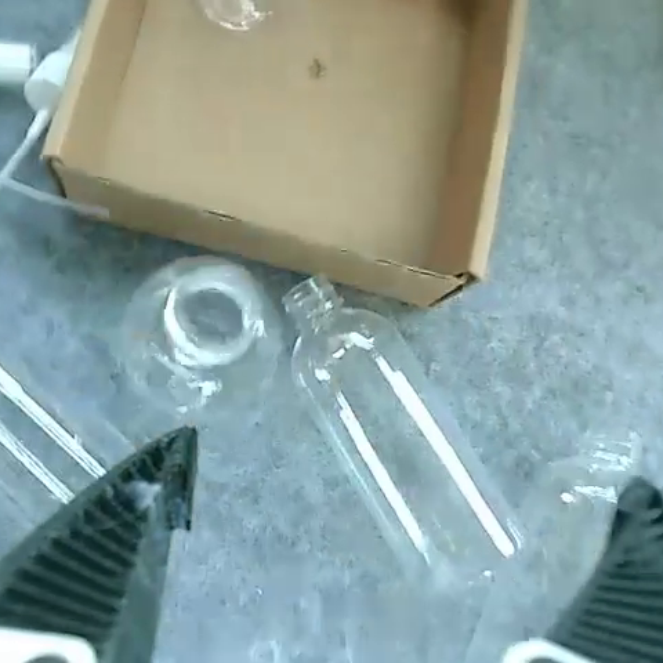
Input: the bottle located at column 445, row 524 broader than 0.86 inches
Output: Yes
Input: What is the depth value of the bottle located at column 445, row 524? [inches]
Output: About 9.1 inches
